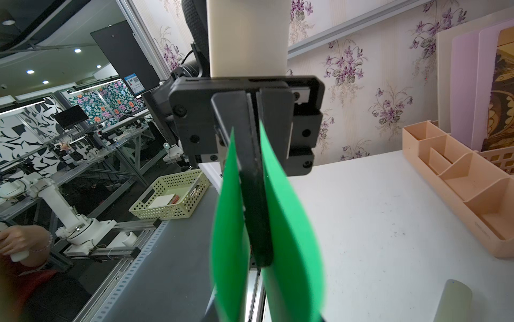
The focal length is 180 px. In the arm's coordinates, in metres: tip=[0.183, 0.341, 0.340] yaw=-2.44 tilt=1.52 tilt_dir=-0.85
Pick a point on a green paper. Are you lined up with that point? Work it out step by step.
Green paper: at (293, 276)
Where the gripper would land if lowered straight down: below the image
Gap right in the image ≈ 0.022 m
Gap up in the image ≈ -0.029 m (measured in the arm's xy plane; from this camera angle, the point appears above the landing spot)
Image right, in the arm's axes = (cos(yaw), sin(yaw)) = (cos(-2.44), sin(-2.44)) = (-0.764, -0.645)
Image up, in the arm's axes = (-sin(yaw), cos(yaw)) = (0.645, -0.764)
Move = gap right * image right + gap up * image up = 0.022 * (-0.764, -0.645) + (-0.029) * (0.645, -0.764) = (-0.036, 0.008) m
Goal = tip + move = (0.183, 0.341) + (-0.036, 0.008) = (0.147, 0.349) m
Length of the move = sqrt((-0.036)^2 + 0.008^2) = 0.037 m
Lined up (within 0.02 m)? 0.037 >= 0.02, so no
